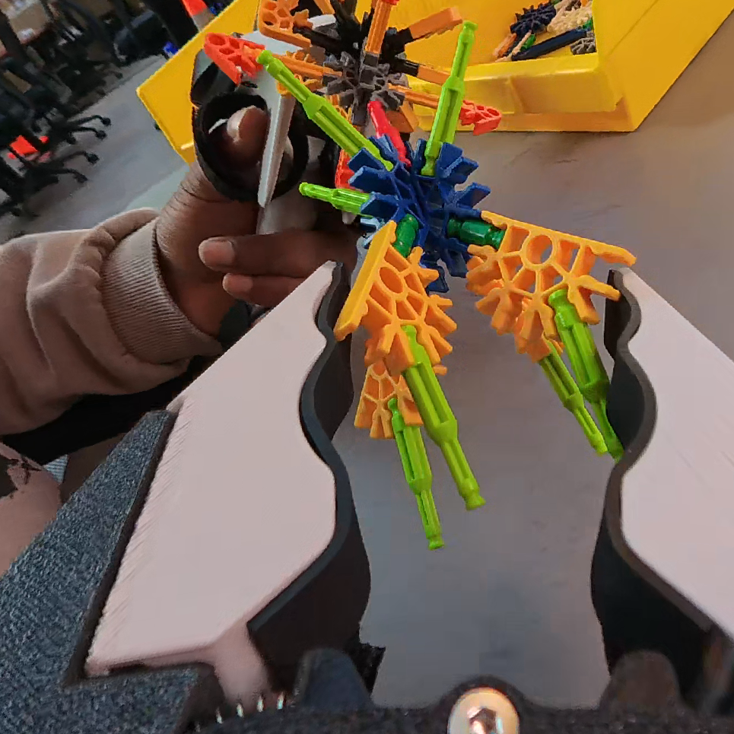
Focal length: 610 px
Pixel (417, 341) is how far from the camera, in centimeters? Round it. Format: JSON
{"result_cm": 12}
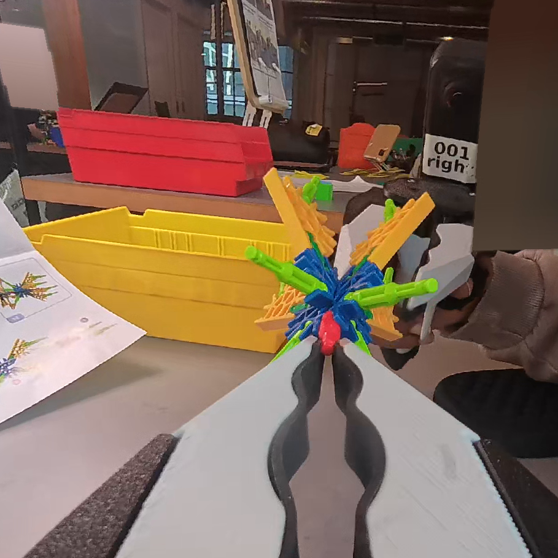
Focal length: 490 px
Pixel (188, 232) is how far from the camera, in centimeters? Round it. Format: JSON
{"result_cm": 73}
